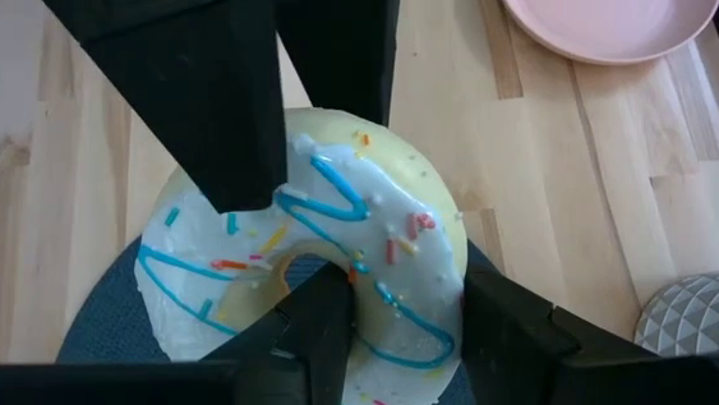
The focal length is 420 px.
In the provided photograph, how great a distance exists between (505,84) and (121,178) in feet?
1.126

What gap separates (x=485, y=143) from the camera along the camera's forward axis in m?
0.351

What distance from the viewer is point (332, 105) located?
119 millimetres

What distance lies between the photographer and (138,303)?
1.072ft

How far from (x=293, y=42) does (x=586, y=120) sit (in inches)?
12.45

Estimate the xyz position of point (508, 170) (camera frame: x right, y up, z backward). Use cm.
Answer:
(12.5, 2.7, -34.4)

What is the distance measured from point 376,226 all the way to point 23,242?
15.46 inches

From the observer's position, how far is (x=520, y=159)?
0.345 m

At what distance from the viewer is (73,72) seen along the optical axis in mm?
392

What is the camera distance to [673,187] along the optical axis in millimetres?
332

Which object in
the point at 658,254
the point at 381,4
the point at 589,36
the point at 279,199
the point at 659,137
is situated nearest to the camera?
the point at 279,199

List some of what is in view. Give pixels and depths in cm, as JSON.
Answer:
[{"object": "white-frosted donut", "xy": [345, 245], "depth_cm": 8.5}]

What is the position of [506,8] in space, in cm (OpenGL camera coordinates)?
(13.7, 18.1, -38.4)

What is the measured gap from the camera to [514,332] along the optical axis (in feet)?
0.227

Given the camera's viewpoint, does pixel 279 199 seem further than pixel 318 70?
No

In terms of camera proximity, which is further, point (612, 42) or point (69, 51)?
point (69, 51)

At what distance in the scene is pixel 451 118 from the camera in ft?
1.176
